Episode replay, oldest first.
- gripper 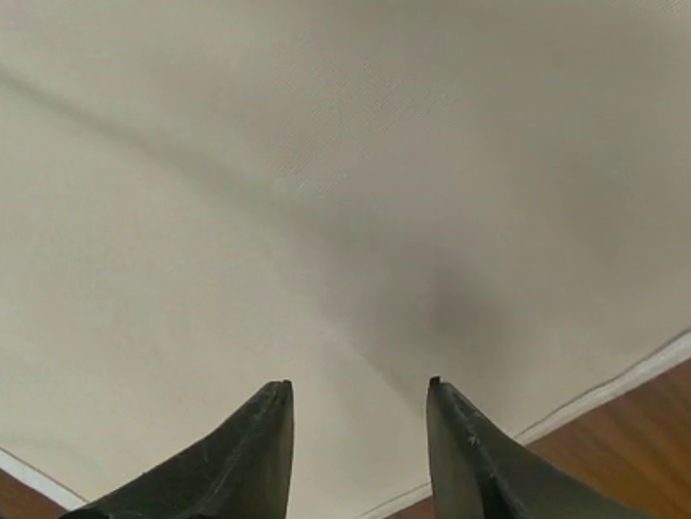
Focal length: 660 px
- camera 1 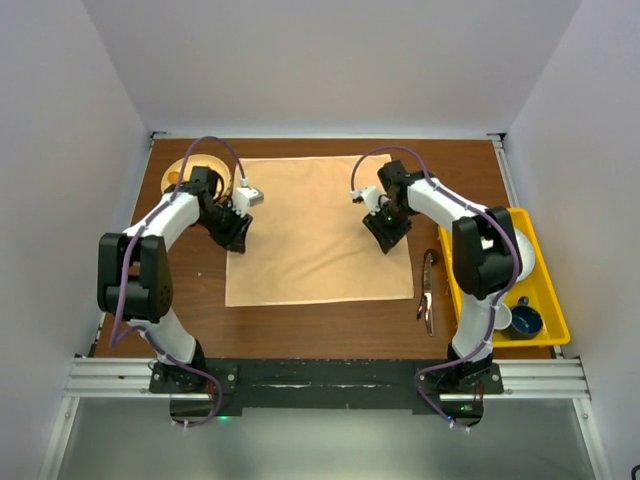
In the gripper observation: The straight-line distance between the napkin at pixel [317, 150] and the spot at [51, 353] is 10.6 cm.
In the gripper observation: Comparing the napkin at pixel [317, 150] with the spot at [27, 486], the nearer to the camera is the napkin at pixel [317, 150].
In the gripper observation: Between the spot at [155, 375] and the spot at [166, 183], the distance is 6.5 cm.
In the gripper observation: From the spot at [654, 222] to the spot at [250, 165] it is 9.1 cm.
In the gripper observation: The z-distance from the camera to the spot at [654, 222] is 14.6 cm.
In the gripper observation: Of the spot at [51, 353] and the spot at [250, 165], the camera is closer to the spot at [250, 165].
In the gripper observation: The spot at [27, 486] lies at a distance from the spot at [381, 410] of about 13.7 cm.
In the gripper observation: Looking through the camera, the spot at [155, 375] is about 19.3 cm away.
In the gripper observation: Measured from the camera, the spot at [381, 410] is 18.9 cm away.
